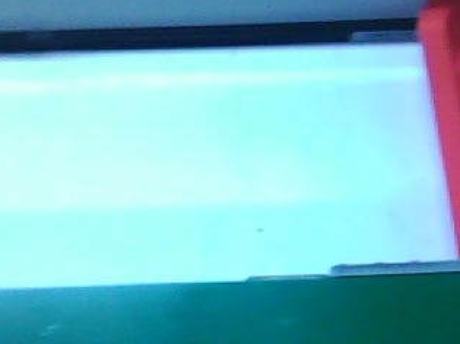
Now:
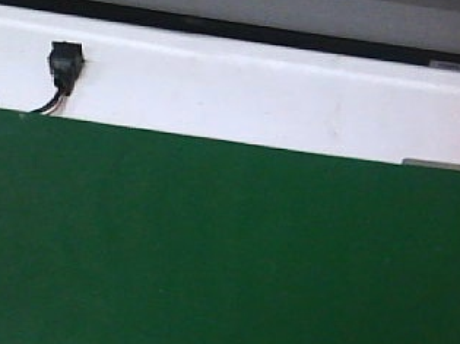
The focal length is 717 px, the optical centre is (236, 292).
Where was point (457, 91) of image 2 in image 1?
[392, 73]
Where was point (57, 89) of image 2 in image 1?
out of view
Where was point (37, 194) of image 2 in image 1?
out of view
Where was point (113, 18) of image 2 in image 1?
out of view
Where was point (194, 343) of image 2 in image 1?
out of view
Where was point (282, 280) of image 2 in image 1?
out of view
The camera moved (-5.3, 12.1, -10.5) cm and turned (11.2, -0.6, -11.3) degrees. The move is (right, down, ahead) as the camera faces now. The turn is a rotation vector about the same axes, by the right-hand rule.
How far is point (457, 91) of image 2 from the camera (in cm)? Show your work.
Same point in image 1: (392, 73)
Lens distortion: small
Without the rotation = (392, 73) rotated by (-11.2, 0.6, 11.3) degrees = (419, 252)
Parallax in y = 252 − 91 = 161 px
Pixels from centre = 252 − 292 = -40 px
Depth = (focal length × move down − pixels from centre × move ahead) / parallax = (717 × 12.1 − (-40) × (-10.5)) / 161 = (8675.7 − 420) / 161 = 8255.7 / 161 = 51.3 cm
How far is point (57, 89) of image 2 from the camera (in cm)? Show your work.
Same point in image 1: out of view, so can't triangulate
Depth by eye ≈ 49.3 cm
